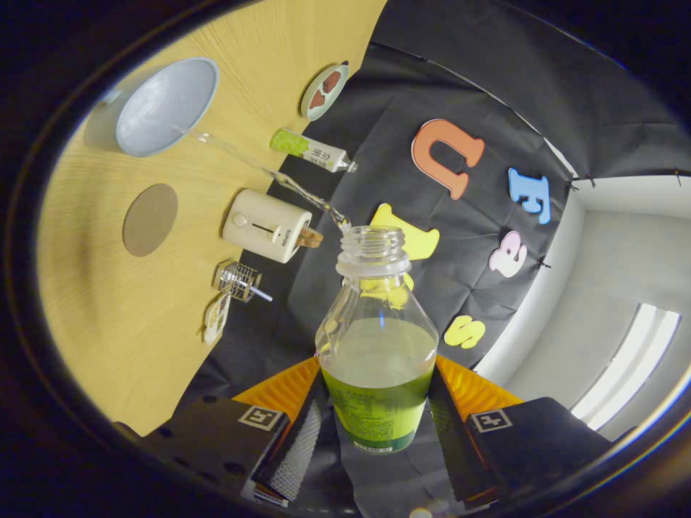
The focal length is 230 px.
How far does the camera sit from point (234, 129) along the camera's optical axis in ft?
1.054

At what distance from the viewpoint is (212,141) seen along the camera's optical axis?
0.287m

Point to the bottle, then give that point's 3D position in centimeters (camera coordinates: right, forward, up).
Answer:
(376, 345), at (1.2, 9.3, -4.3)

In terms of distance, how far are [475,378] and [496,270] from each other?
98.1 centimetres

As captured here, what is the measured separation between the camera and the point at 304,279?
2.615 ft

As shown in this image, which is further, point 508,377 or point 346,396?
point 508,377

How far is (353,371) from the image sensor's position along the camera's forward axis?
9.3 centimetres

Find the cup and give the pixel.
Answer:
(164, 107)

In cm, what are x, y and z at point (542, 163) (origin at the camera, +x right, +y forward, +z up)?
(94.6, 73.6, 57.1)

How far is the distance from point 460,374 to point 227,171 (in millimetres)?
509

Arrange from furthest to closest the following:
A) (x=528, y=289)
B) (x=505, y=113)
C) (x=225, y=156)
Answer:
(x=528, y=289), (x=505, y=113), (x=225, y=156)

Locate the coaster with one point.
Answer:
(150,219)

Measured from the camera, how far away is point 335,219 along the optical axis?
0.738 metres

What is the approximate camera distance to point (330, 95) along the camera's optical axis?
51.4 centimetres

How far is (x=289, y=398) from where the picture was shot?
0.287 ft

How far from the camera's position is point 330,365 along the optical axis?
10.0cm

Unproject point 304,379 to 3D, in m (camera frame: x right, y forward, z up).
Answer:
(-0.025, 0.106, -0.073)

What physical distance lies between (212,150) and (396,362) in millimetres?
427

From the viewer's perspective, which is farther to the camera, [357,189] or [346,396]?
[357,189]
